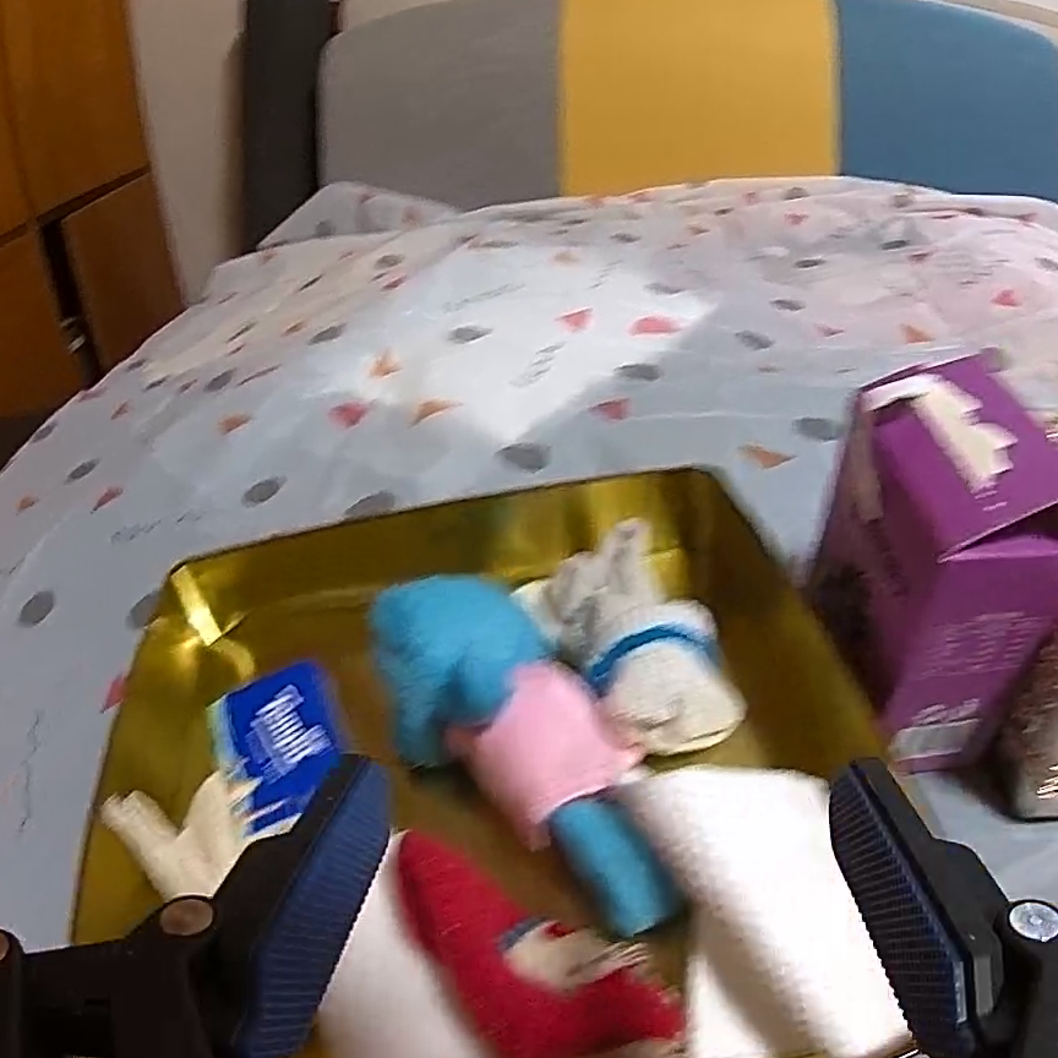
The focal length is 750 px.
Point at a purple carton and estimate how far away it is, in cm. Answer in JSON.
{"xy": [943, 572], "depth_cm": 21.4}
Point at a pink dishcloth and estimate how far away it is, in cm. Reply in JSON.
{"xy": [549, 748], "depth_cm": 23.6}
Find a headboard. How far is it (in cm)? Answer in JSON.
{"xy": [583, 86], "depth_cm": 89.2}
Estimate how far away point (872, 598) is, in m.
0.268
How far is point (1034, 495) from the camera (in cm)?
20.6
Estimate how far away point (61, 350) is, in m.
1.008
